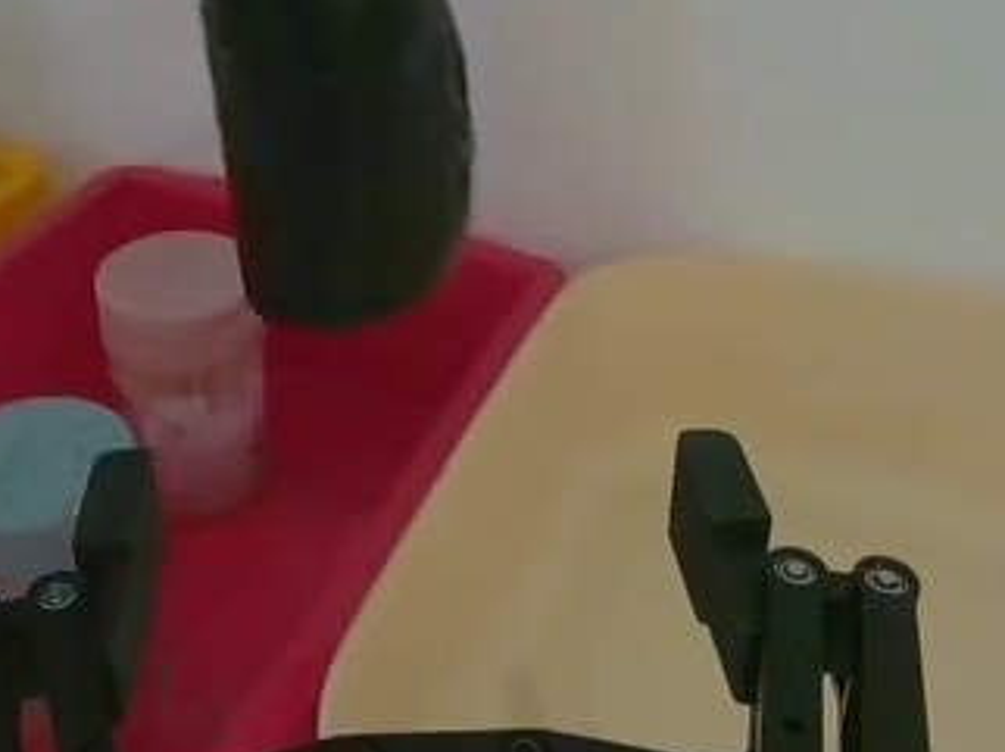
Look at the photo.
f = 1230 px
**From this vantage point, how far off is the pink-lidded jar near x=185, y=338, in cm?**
35.4 cm.

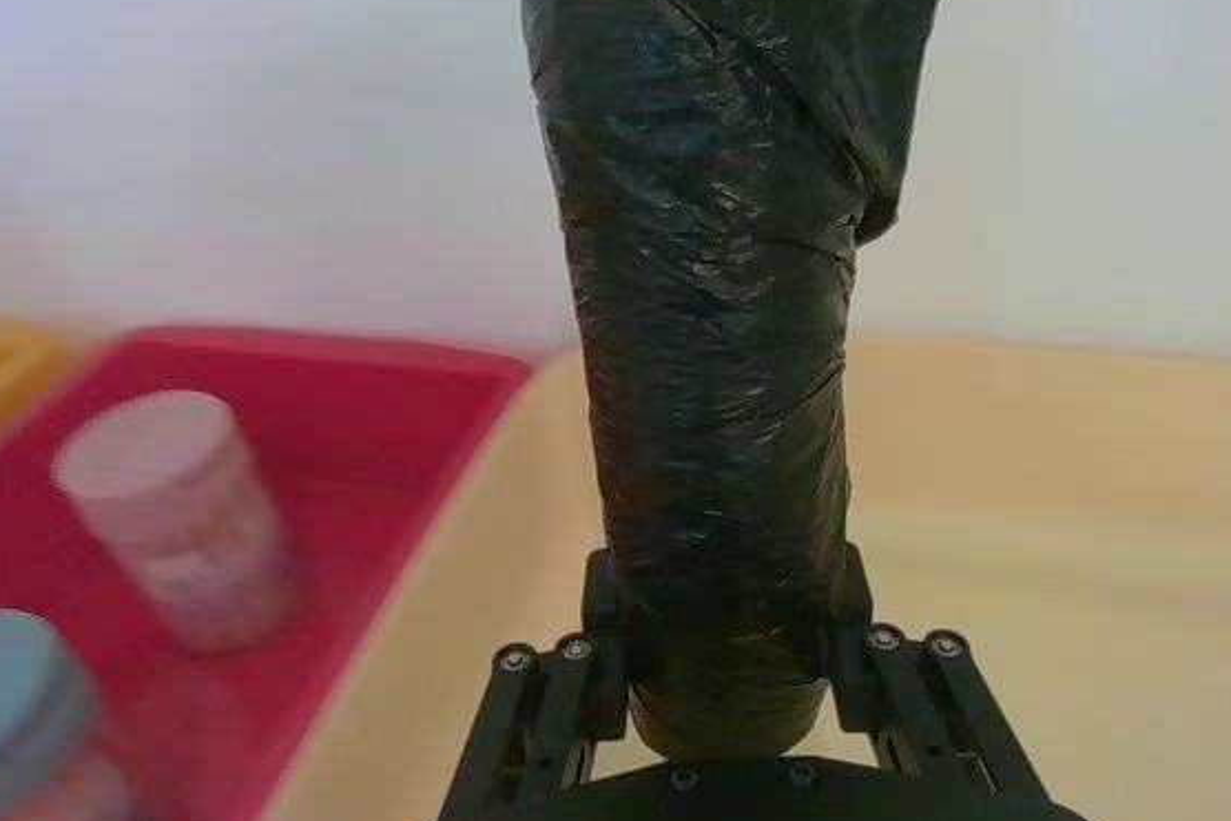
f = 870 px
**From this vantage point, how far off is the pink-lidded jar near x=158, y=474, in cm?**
25.4 cm.

